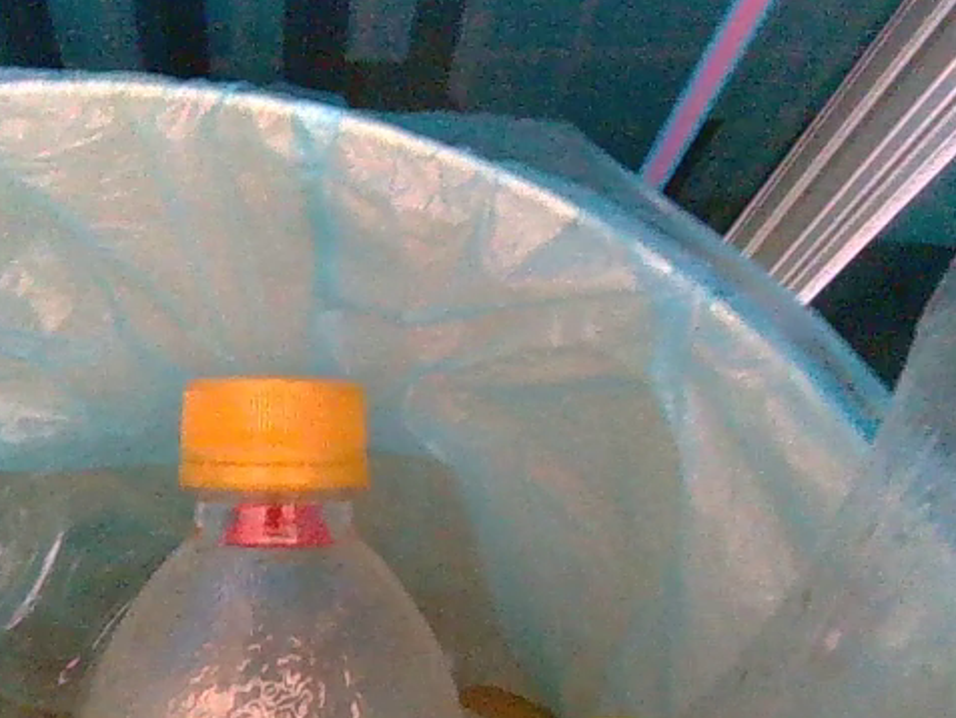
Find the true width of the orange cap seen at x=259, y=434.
0.017 m.
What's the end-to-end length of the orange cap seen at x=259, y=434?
0.029 m.
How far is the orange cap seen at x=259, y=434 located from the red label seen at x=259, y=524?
0.014 m.
